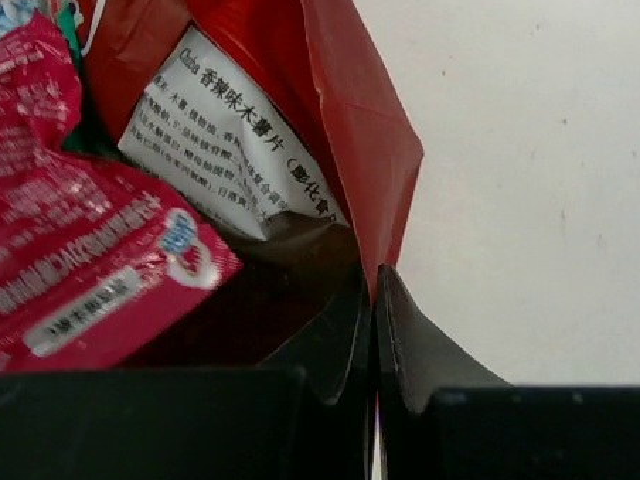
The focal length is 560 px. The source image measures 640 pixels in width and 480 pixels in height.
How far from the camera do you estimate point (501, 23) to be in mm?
436

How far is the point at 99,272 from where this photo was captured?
139 millimetres

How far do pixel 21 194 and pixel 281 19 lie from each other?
0.247 ft

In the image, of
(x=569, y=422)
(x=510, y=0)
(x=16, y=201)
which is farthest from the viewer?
(x=510, y=0)

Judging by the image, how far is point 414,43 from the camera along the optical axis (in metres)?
0.425

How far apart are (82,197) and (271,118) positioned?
4.9 cm

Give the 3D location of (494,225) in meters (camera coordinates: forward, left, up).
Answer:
(0.444, -0.143, 0.012)

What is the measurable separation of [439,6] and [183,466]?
1.489ft

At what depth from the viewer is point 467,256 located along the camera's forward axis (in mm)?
442

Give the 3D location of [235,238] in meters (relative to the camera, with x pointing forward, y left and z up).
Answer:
(0.152, 0.022, 0.001)

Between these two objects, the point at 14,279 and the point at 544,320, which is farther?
the point at 544,320

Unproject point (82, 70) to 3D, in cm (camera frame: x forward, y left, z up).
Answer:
(15.1, 6.2, 4.5)

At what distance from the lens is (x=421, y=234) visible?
43.3 centimetres

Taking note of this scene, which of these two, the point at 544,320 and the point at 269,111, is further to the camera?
the point at 544,320

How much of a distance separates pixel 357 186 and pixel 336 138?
0.042ft

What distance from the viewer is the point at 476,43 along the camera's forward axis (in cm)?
43.3

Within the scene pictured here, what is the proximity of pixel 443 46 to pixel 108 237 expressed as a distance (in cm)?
35.9

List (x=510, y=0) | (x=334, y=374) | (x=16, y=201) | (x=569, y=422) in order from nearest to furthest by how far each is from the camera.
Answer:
(x=569, y=422) < (x=334, y=374) < (x=16, y=201) < (x=510, y=0)

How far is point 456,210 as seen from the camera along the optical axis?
17.25 inches

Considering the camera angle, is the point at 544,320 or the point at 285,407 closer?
the point at 285,407

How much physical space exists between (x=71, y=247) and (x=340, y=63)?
3.15 inches

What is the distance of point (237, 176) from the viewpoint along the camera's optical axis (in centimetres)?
14.5

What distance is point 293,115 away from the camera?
14.0 cm
